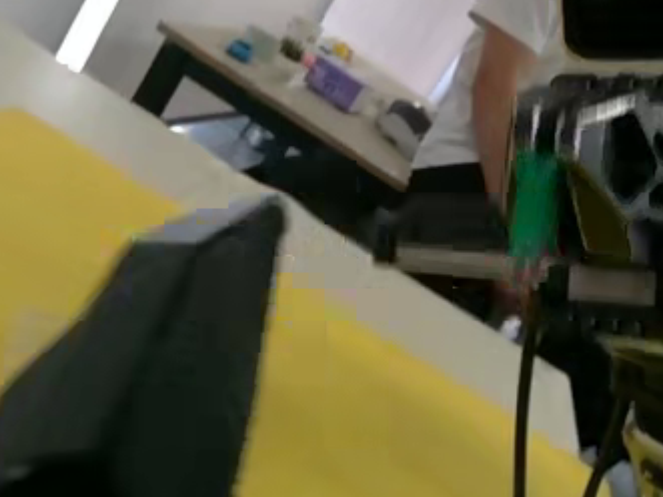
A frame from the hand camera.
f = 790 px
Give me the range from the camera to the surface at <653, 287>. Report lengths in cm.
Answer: 15.0 centimeters
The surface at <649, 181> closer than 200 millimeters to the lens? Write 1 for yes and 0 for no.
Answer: 1
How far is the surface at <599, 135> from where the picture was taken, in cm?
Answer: 12.2 centimeters
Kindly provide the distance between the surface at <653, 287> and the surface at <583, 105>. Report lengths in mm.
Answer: 49 millimeters
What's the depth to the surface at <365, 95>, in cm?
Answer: 152.7 centimeters
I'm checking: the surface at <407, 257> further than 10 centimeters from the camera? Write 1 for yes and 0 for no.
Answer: 1
